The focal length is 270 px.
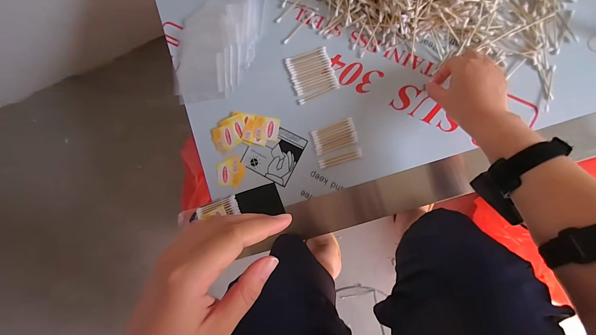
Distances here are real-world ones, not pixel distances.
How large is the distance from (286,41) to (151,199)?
0.932 meters

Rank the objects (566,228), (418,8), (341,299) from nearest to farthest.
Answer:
1. (566,228)
2. (418,8)
3. (341,299)

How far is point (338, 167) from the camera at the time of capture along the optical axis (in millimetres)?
452

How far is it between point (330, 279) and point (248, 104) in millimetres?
328

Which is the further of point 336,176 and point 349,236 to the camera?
point 349,236

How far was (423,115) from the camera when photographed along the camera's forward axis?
43.0cm

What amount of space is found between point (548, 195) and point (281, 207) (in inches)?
13.64

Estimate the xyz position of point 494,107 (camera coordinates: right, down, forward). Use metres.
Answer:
(0.233, -0.071, 0.316)

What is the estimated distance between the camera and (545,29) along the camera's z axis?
39.5 cm

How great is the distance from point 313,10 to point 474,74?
0.285m

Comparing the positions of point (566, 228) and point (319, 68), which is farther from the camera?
point (319, 68)

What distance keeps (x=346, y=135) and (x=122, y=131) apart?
953mm

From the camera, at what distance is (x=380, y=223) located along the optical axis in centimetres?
88.7

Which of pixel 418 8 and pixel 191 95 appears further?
pixel 191 95

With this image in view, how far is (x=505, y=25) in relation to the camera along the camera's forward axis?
0.405 metres

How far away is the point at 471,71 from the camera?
33.8cm

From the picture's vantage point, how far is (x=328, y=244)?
0.603 metres

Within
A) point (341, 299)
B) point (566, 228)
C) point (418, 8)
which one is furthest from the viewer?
point (341, 299)

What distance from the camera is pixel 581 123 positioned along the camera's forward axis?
413 millimetres

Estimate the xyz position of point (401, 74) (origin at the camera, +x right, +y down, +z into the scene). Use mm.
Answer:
(171, -154, 440)

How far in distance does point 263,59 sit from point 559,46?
0.462 m

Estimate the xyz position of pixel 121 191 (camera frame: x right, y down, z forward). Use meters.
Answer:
(-0.680, 0.091, 1.067)

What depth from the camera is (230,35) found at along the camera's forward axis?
48.5cm
